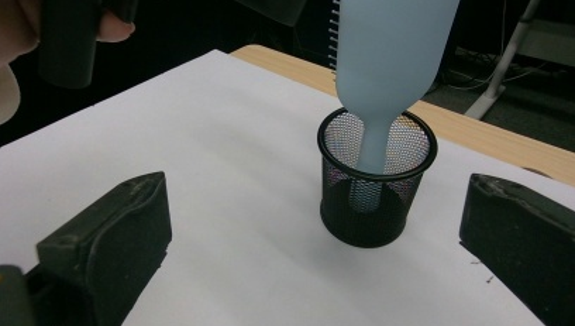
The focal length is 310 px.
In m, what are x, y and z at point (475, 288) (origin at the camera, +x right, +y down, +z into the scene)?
(0.152, 0.101, 0.246)

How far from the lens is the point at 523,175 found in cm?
32.6

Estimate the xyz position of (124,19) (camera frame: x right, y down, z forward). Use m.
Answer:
(-0.088, -0.078, 0.164)

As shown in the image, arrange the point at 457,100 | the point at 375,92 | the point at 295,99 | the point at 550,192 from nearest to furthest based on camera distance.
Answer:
1. the point at 375,92
2. the point at 550,192
3. the point at 295,99
4. the point at 457,100

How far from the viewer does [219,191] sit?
1.100 ft

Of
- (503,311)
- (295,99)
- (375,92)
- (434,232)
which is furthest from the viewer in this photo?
(295,99)

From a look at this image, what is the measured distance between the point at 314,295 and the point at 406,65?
0.19m

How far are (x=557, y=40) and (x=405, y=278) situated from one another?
1515 millimetres

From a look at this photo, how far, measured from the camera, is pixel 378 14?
0.552 ft

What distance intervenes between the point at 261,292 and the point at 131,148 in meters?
0.26

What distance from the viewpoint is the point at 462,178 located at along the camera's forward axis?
0.33 m

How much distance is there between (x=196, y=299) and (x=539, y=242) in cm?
24.6

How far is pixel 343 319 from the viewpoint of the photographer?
235 mm

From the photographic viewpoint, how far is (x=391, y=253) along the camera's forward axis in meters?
0.27

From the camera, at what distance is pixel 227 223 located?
304mm

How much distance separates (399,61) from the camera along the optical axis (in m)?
0.18

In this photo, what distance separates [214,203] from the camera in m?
0.32

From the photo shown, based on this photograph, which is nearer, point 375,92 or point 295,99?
point 375,92

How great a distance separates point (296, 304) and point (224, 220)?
10.9cm

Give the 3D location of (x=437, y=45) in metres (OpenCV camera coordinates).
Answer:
(0.091, -0.071, 0.184)

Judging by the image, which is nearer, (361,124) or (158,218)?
(158,218)

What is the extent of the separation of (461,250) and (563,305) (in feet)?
0.77

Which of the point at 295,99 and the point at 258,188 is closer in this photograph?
the point at 258,188
